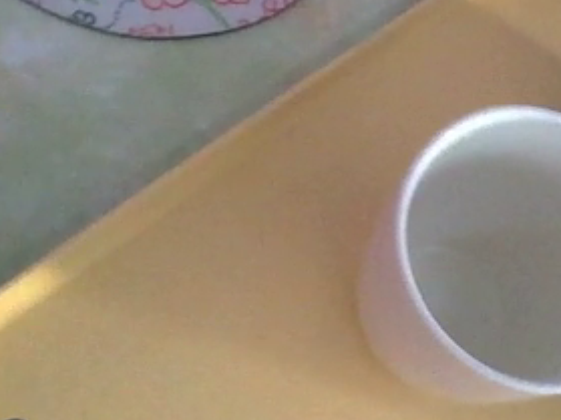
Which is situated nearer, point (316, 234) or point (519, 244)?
point (519, 244)

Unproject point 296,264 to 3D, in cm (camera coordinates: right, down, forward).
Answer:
(0.7, 2.0, 30.3)

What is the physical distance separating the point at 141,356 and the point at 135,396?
0.014 meters

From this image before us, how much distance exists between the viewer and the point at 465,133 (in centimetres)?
21.9

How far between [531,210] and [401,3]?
0.137 m

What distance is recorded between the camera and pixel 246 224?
305mm

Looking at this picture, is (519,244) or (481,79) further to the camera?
(481,79)

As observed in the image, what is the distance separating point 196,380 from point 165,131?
97 millimetres

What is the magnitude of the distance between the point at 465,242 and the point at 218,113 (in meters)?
0.111

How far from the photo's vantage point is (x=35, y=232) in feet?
0.985

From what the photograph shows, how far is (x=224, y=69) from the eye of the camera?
330 mm

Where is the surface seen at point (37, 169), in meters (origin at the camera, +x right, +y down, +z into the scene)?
(-0.088, -0.015, 0.308)

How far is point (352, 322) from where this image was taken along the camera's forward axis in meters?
0.297

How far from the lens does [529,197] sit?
0.824 feet

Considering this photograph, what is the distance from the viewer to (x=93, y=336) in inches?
11.29

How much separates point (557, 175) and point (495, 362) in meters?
0.083

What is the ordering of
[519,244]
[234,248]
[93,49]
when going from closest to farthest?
[519,244]
[234,248]
[93,49]

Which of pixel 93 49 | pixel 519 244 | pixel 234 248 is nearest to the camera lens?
pixel 519 244

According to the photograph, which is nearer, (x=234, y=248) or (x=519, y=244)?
(x=519, y=244)

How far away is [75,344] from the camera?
28.5 cm

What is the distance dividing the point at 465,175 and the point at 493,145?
2.0cm

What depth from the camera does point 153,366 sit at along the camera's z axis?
28.6 centimetres

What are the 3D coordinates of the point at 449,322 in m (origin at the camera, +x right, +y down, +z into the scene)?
(0.064, 0.043, 0.296)
